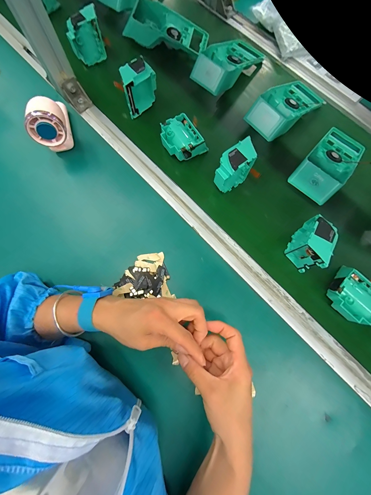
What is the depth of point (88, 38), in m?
0.437
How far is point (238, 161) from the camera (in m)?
0.367
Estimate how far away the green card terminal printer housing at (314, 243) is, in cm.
35.4
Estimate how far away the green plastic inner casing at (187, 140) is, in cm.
42.0
